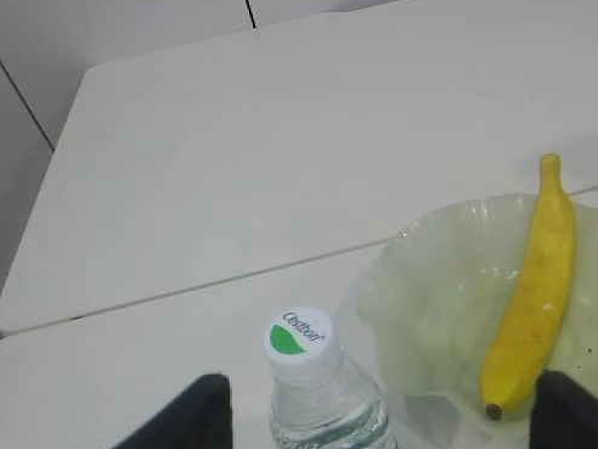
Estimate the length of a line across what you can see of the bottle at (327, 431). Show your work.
Physical size ~ 5.5 cm
Edge pixels: (275, 446), (386, 415)
Size in the image = sqrt((386 - 275)**2 + (446 - 415)**2) = 115 px
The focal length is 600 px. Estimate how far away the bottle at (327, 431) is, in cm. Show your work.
Distance = focal length * physical size / size in the image = 600 * 5.5 / 115 = 28.7 cm
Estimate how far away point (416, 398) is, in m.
0.428
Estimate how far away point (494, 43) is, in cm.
82.6
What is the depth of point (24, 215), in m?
1.138
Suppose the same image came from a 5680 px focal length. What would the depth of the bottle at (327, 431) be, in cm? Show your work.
Distance = focal length * physical size / size in the image = 5680 * 5.5 / 115 = 271.7 cm
